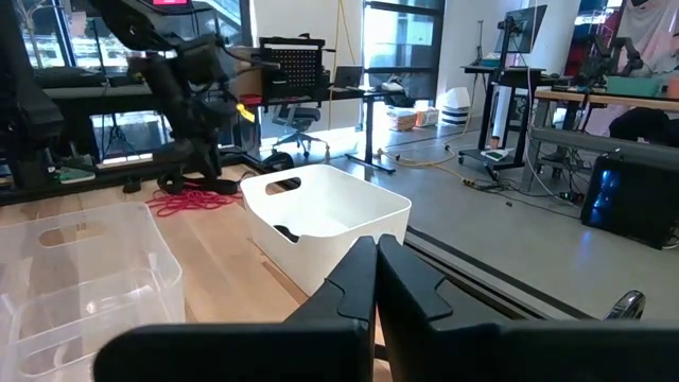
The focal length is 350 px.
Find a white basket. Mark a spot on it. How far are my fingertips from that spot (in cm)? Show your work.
Where the fingertips would meet: pixel (379, 252), depth ≈ 10.9 cm
White basket: pixel (337, 210), depth ≈ 51.2 cm
Ahead = object depth - fingertip depth = 51.2 - 10.9 = 40.3 cm
Right of the fingertips ≈ -2.3 cm
Down from the fingertips ≈ 0.7 cm
Total distance = √(ahead² + right² + down²) = √(40.3² + (-2.3)² + 0.7²) = 40.4 cm
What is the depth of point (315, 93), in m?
2.702
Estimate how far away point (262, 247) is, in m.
0.436
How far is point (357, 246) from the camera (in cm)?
9.1
